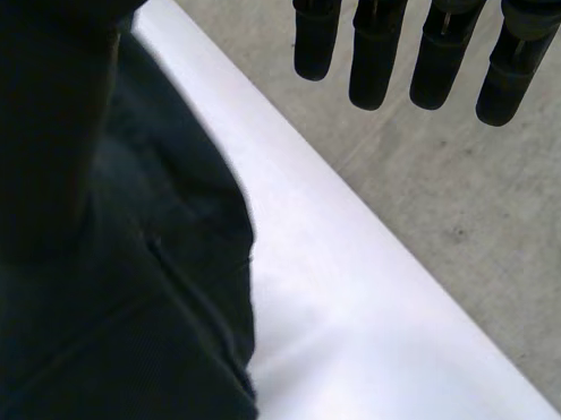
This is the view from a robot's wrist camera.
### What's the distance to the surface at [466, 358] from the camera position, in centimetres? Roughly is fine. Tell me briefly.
The surface at [466, 358] sits about 52cm away.

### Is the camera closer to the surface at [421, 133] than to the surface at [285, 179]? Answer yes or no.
no

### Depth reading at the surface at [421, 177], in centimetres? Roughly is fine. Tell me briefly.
67cm or so.

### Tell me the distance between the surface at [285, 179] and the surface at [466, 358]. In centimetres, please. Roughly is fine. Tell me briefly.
About 32cm, straight-line.

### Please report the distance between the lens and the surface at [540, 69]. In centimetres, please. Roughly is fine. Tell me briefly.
It's roughly 58cm from the lens.

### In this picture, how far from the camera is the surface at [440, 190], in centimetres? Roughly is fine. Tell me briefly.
About 66cm from the camera.

